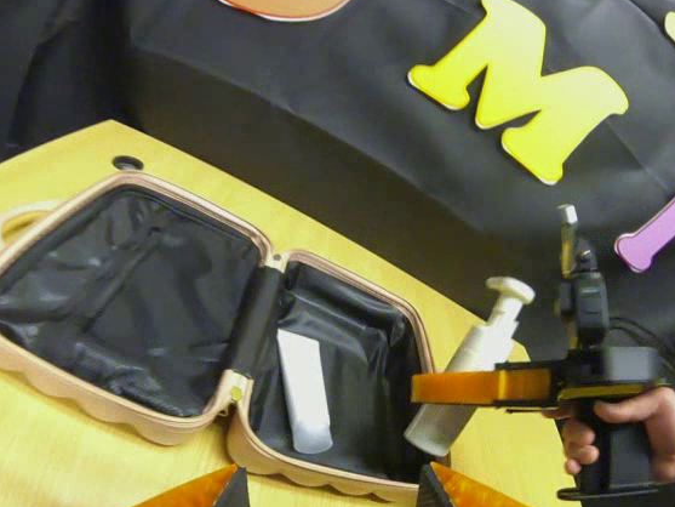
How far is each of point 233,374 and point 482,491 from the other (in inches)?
8.41

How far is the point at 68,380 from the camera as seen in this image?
0.190 meters

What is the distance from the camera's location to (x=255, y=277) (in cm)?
39.0

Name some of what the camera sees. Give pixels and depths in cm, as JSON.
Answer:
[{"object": "white tube", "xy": [307, 393], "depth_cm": 34.0}, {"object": "suitcase", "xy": [106, 387], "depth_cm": 21.0}]

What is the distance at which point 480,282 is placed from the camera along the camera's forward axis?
29.51 inches

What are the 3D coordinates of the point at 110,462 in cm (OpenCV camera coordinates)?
(-16.8, 16.2, 20.3)

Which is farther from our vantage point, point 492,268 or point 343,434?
point 492,268

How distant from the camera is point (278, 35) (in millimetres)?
524

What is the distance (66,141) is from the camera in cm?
48.5

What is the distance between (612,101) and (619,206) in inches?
9.66

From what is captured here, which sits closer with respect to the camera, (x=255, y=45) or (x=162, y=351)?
(x=162, y=351)

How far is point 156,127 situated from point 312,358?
54.3cm

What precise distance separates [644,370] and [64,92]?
0.936 metres

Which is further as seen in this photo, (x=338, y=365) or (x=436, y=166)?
(x=436, y=166)

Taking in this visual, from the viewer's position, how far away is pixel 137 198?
382 mm

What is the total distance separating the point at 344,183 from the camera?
2.161 feet

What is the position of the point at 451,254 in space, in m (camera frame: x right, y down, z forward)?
(0.219, -0.003, 0.719)

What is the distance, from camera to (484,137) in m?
0.594
